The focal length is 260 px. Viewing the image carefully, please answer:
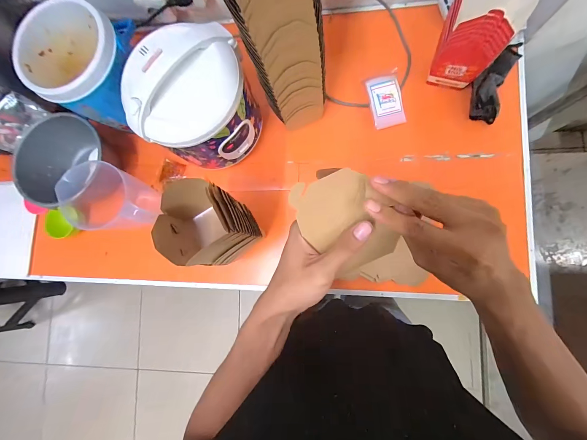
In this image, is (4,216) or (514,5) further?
(4,216)

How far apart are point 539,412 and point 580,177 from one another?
1340 millimetres

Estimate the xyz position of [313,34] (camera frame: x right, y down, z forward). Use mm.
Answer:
(32, -295, 421)

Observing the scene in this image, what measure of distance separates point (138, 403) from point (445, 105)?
6.664 ft

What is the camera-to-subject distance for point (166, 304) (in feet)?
5.509

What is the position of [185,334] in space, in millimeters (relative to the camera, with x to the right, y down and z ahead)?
(-726, 766, 1780)

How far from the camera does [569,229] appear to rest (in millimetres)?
1165

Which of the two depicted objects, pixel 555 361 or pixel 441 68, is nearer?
pixel 555 361

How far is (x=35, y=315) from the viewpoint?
1529 millimetres

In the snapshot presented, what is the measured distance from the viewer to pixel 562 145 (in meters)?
1.162

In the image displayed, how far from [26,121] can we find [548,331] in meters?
1.084

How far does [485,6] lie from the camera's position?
482mm

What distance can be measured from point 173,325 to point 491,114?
1.912 meters

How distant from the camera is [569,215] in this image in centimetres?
117.6

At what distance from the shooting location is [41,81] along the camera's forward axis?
585 mm

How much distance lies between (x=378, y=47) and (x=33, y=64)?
79.4 centimetres

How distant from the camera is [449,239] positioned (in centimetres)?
21.6

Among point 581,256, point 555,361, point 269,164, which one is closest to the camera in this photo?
point 555,361

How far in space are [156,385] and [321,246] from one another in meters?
1.830

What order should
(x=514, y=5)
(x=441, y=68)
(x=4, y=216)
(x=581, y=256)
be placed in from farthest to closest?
(x=581, y=256) → (x=4, y=216) → (x=441, y=68) → (x=514, y=5)

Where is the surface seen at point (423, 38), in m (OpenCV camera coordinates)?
(0.353, -0.494, 0.717)

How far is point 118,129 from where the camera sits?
71.6 cm

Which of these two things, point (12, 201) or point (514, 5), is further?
point (12, 201)
